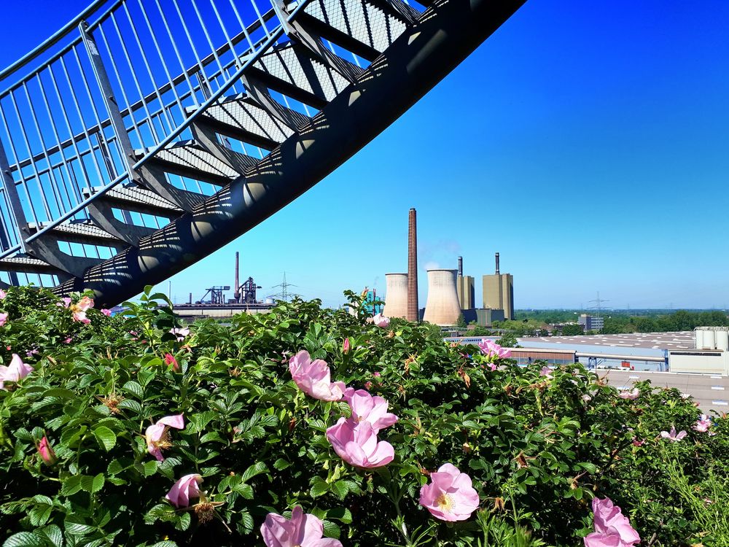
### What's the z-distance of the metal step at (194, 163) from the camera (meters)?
3.92 meters

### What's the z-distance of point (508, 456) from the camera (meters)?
2.60 meters

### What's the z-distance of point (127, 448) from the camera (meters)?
2.42 meters

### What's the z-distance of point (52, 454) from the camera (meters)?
2.41 meters

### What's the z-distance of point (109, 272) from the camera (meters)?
4.10 meters

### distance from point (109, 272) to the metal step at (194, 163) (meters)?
1.11 meters

